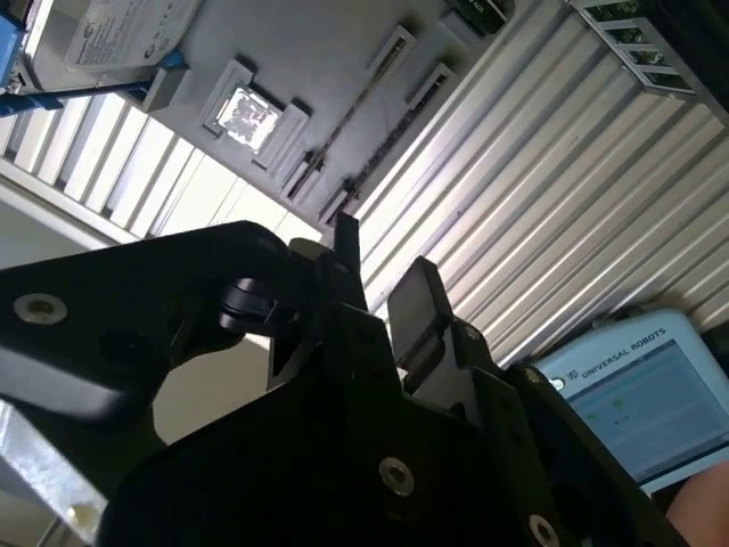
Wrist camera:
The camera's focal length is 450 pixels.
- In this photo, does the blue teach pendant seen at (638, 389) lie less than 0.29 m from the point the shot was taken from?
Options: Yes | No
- No
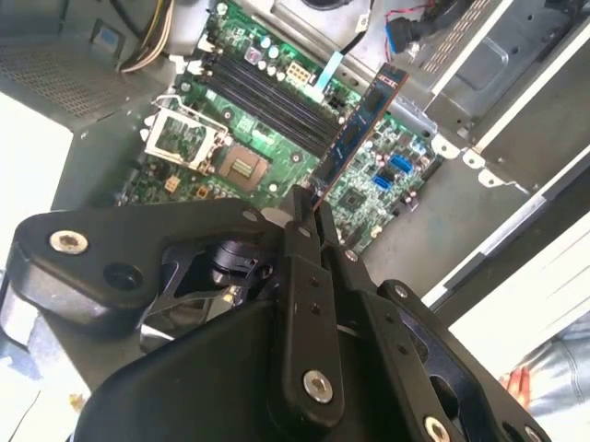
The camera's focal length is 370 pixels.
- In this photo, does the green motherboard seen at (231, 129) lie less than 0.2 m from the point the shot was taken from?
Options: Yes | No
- No
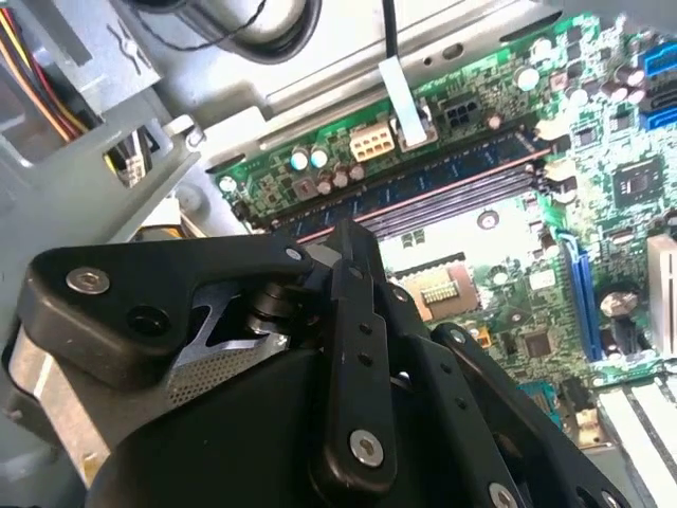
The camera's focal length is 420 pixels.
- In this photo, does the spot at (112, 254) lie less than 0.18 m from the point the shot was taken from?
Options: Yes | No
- Yes
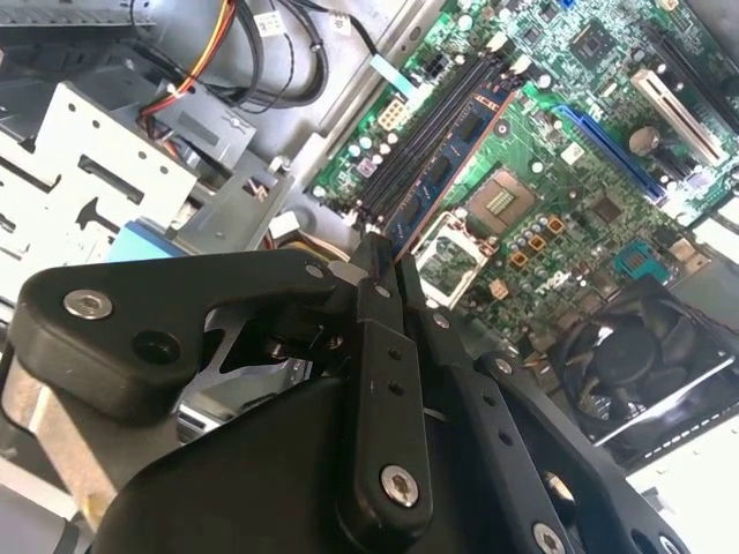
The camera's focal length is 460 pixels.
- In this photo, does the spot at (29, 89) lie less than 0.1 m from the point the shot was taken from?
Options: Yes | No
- No
